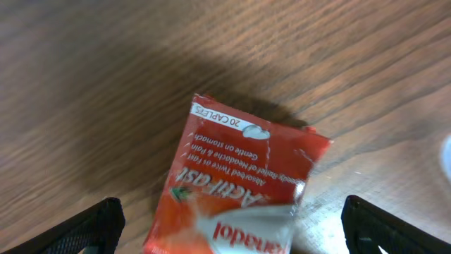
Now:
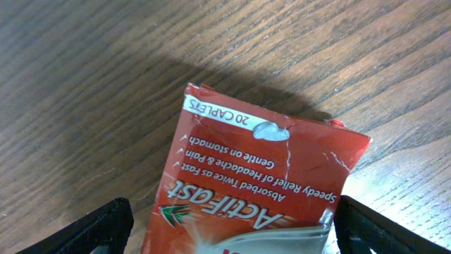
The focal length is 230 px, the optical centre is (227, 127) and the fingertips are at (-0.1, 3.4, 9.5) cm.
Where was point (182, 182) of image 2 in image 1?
[188, 169]
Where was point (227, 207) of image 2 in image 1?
[221, 189]
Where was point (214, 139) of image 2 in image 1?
[213, 136]
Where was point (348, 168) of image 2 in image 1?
[313, 162]
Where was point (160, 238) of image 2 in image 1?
[169, 212]
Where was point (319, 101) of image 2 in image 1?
[298, 112]
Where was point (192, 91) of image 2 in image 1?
[198, 100]
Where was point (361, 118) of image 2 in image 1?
[331, 127]
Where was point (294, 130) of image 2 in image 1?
[273, 131]
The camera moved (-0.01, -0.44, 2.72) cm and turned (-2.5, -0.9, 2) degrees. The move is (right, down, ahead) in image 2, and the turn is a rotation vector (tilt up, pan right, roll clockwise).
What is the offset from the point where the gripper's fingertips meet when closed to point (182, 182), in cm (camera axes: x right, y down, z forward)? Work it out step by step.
Same point in image 1: (188, 169)
Lens distortion: small
With the camera's turn undone = (188, 169) rotated by (2.5, 0.9, -2) degrees = (193, 160)
Disparity in y = 160 - 182 = -22 px
Pixels from centre = 160 - 127 = 33 px
Depth = (focal length * move down - pixels from centre * move ahead) / disparity = (230 * (-0.44) - 33 * 2.72) / (-22) = (-101.2 - 89.76) / (-22) = -190.96 / (-22) = 8.7 cm
Right of the camera = (x - centre x) * depth / focal length = (182 - 227) * 8.7 / 230 = -1.7 cm
Down from the camera = (y - centre y) * depth / focal length = (182 - 127) * 8.7 / 230 = 2.1 cm
From the fingertips = (right, down, depth) - fingertips = (-1.7, 2.1, 8.7) - (-0.1, 3.4, 9.5) = (-1.6, -1.3, -0.8) cm
If I closed now, would that point be between the fingertips? maybe
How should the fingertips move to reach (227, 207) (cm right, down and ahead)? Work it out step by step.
Same point in image 1: (221, 189)
Lens distortion: small
With the camera's turn undone = (221, 189) rotated by (2.5, 0.9, -2) degrees = (227, 178)
Disparity in y = 178 - 207 = -29 px
Pixels from centre = 178 - 127 = 51 px
Depth = (focal length * move down - pixels from centre * move ahead) / disparity = (230 * (-0.44) - 51 * 2.72) / (-29) = (-101.2 - 138.72) / (-29) = -239.92 / (-29) = 8.3 cm
Right of the camera = (x - centre x) * depth / focal length = (227 - 227) * 8.3 / 230 = 0.0 cm
Down from the camera = (y - centre y) * depth / focal length = (207 - 127) * 8.3 / 230 = 2.9 cm
From the fingertips = (right, down, depth) - fingertips = (0.0, 2.9, 8.3) - (-0.1, 3.4, 9.5) = (0.1, -0.5, -1.2) cm
If I closed now, would that point be between the fingertips? yes
